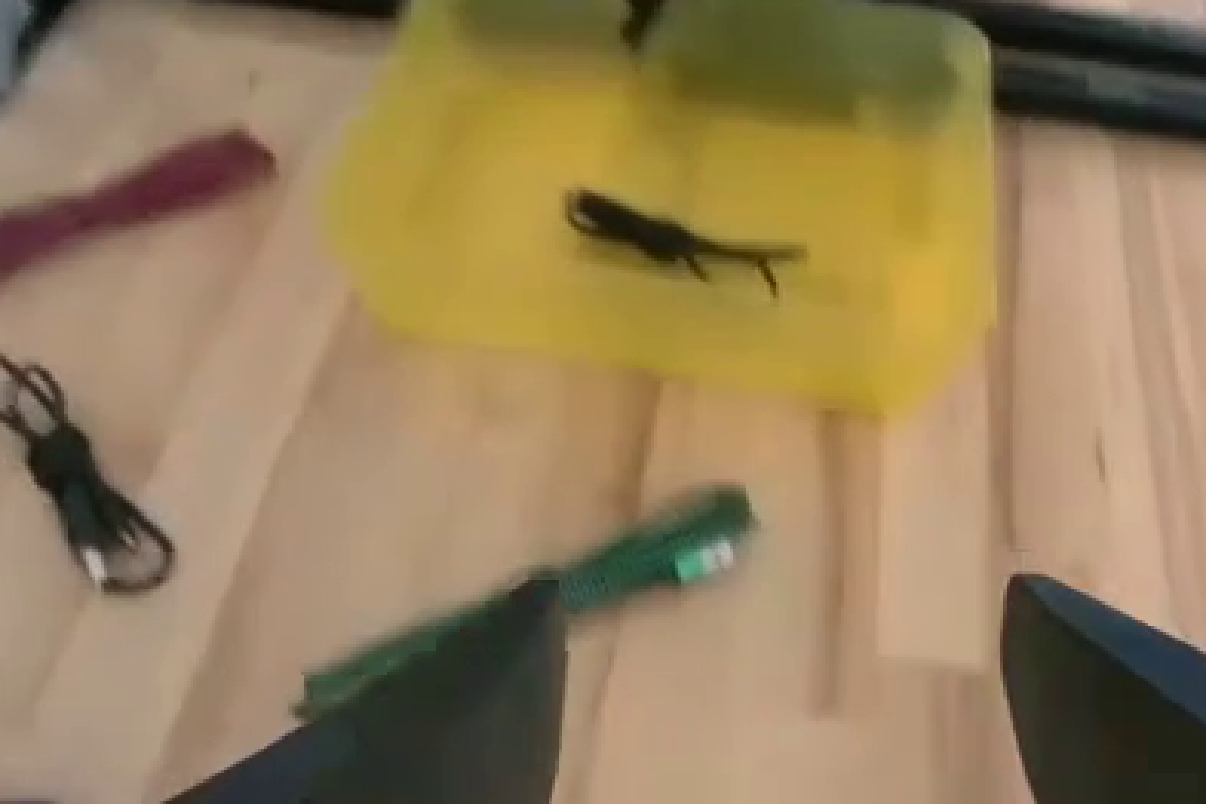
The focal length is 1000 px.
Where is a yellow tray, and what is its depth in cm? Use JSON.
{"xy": [790, 124], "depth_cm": 49.4}
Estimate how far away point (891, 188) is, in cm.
47.8
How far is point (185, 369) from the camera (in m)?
0.397
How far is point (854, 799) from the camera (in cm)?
32.9
